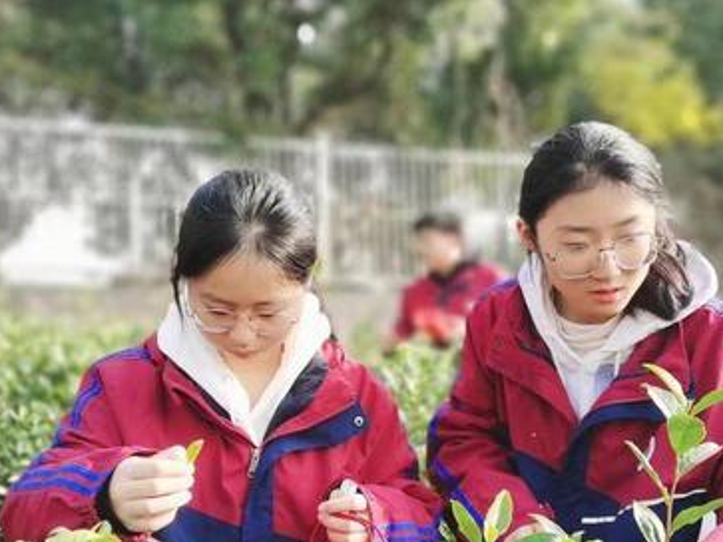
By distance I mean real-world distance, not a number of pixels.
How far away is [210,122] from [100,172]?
1477 millimetres

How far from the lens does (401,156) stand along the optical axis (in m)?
12.0

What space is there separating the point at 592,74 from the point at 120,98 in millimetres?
5989

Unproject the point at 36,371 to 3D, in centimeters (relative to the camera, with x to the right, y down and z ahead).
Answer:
(-89, 28, 344)

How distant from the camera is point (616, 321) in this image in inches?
74.4

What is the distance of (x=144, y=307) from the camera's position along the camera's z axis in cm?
1073

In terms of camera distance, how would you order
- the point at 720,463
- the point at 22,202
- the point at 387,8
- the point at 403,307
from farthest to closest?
the point at 387,8 > the point at 22,202 > the point at 403,307 > the point at 720,463

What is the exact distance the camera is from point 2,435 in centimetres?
251

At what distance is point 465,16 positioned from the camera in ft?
39.8

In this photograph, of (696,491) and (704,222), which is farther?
(704,222)

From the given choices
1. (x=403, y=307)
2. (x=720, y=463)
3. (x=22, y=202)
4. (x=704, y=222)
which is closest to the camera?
(x=720, y=463)

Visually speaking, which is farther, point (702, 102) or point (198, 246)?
point (702, 102)

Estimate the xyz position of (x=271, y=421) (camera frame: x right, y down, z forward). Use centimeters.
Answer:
(-13, 23, 188)

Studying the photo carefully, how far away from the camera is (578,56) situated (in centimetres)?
1507

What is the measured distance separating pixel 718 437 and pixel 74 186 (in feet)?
30.7

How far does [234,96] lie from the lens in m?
12.5

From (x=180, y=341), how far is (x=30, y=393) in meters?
1.41

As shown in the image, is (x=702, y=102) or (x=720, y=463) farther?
(x=702, y=102)

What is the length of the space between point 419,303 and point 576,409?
4.48 metres

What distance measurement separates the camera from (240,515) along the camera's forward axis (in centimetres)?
183

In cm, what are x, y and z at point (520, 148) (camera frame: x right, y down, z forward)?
(184, -141, 1454)

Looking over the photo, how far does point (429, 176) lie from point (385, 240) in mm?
851

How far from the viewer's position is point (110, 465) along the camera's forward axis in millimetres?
1673
